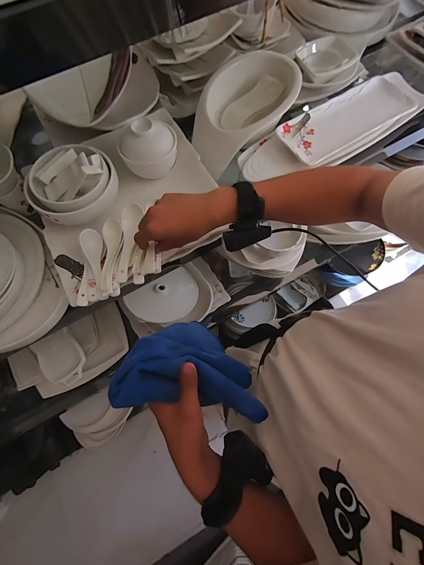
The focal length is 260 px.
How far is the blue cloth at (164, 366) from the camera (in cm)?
31.7
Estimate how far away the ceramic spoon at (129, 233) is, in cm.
43.9
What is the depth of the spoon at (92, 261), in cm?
44.0
